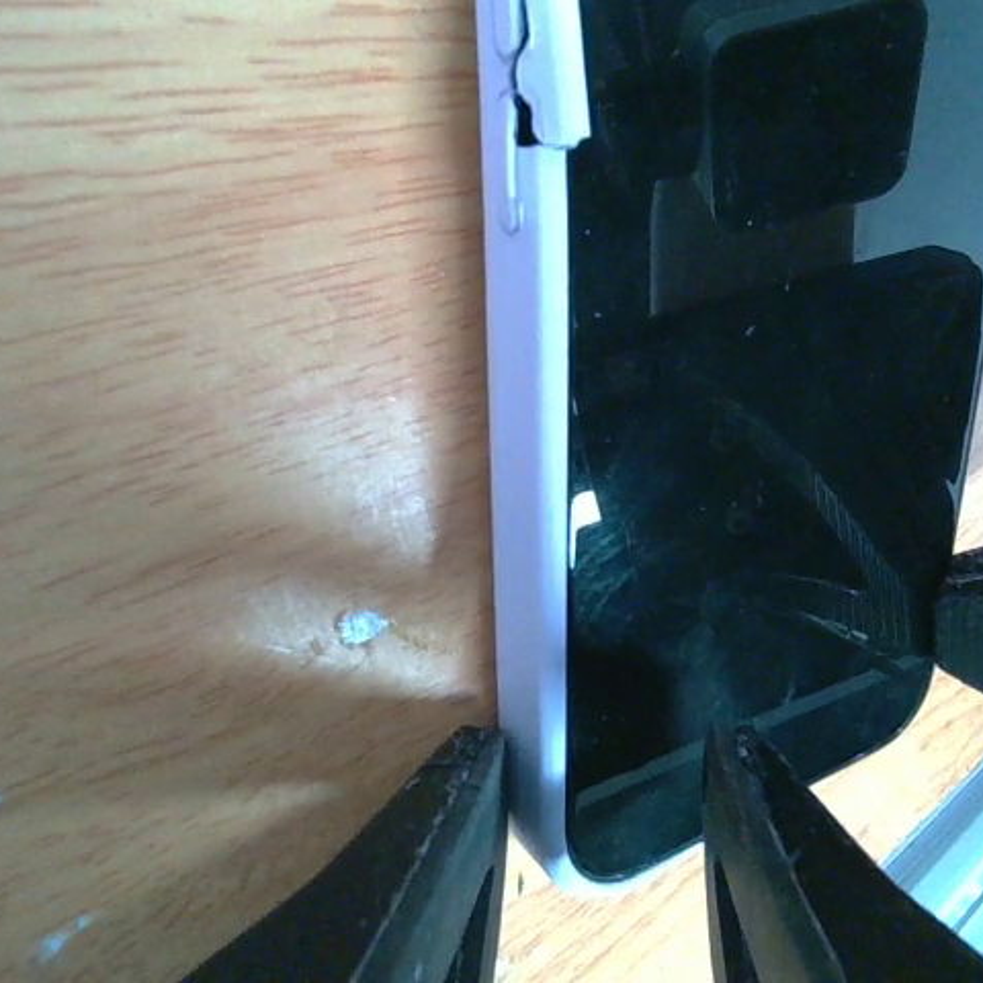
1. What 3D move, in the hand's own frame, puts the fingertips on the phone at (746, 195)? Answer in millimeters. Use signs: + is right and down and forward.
(14, -63, 19)
